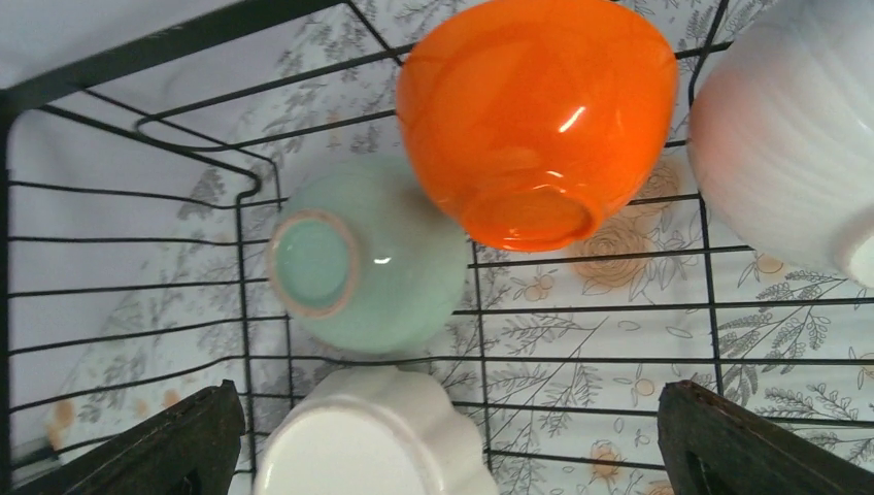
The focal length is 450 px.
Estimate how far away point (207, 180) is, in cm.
35.5
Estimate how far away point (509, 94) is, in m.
0.15
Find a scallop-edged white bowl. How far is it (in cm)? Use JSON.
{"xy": [374, 438], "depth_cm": 22.4}
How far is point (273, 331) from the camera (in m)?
0.33
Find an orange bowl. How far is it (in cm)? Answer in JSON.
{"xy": [538, 79], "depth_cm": 15.1}
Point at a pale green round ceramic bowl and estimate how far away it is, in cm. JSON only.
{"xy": [365, 248], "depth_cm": 21.0}
